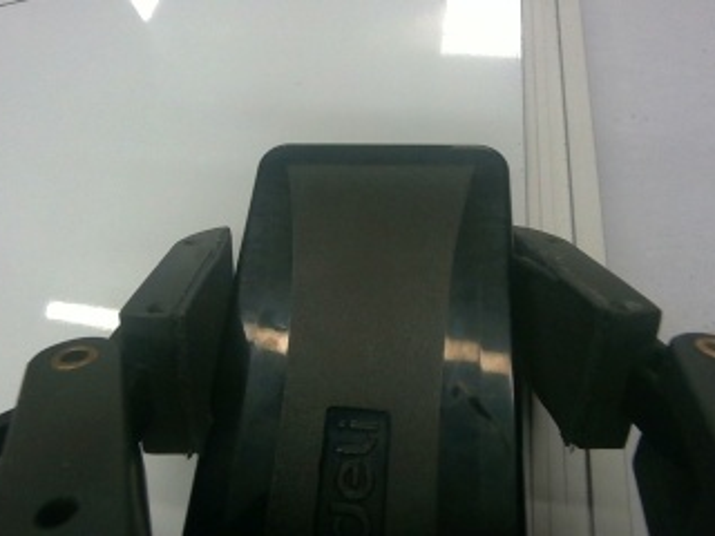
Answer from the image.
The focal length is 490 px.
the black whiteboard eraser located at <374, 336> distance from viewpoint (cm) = 7.6
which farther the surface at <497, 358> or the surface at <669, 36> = surface at <669, 36>
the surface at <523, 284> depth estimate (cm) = 8.5
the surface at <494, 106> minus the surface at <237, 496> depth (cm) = 7.8
